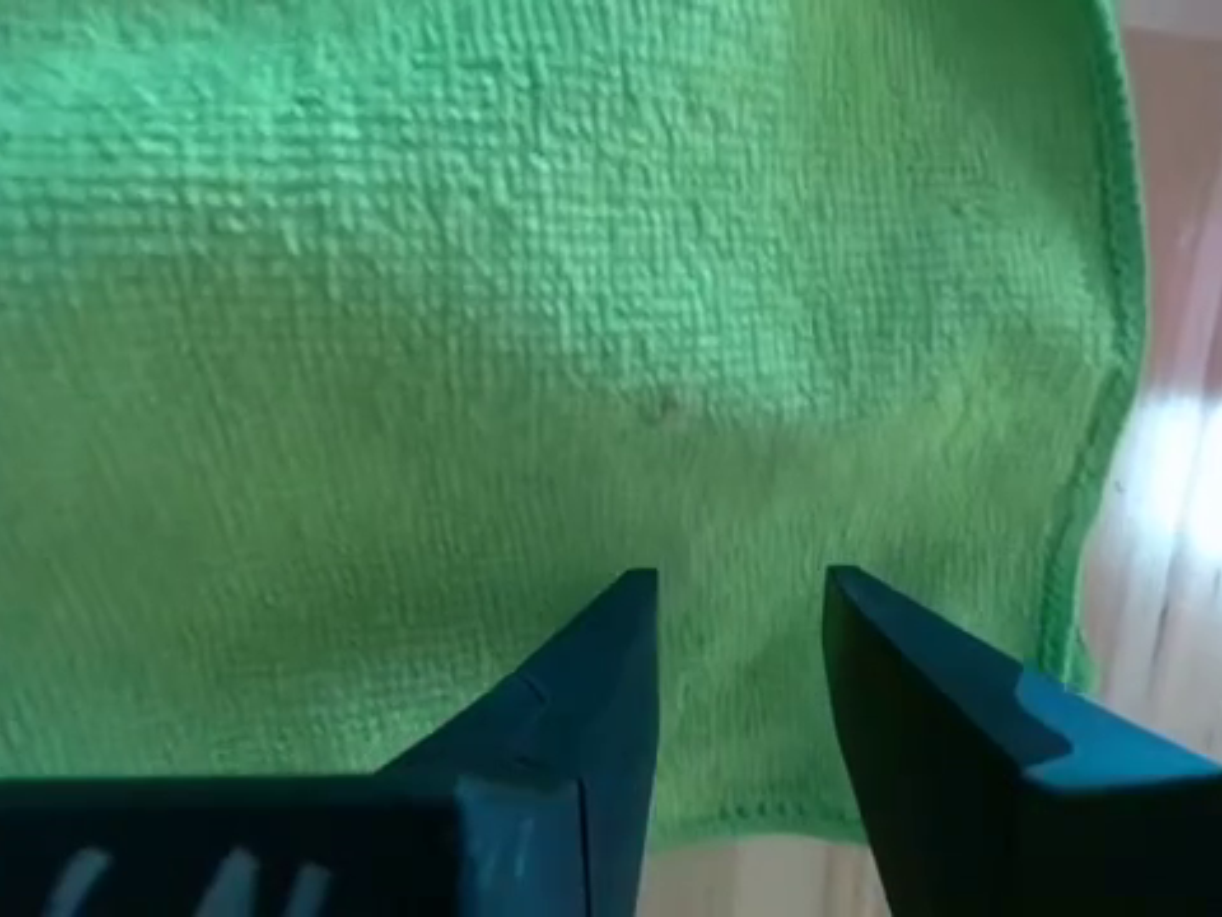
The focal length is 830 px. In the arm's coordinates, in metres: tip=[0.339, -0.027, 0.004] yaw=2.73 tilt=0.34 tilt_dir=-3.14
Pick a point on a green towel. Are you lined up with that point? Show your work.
Green towel: pixel (398, 309)
Spot straight below the gripper: (712, 568)
Gap right in the image ~ -0.042 m
Gap up in the image ~ 0.038 m
Image right, in the arm's axes = (cos(yaw), sin(yaw)) = (cos(2.73), sin(2.73)) = (-0.916, 0.400)
Image up, in the arm's axes = (-sin(yaw), cos(yaw)) = (-0.400, -0.916)
Move = gap right * image right + gap up * image up = -0.042 * (-0.916, 0.400) + 0.038 * (-0.400, -0.916) = (0.023, -0.052) m
Target = tip + move = (0.339, -0.027) + (0.023, -0.052) = (0.362, -0.079) m
Distance to move = sqrt(0.023**2 + (-0.052)**2) = 0.057 m
Lined up (within 0.02 m)? 0.057 >= 0.02, so no
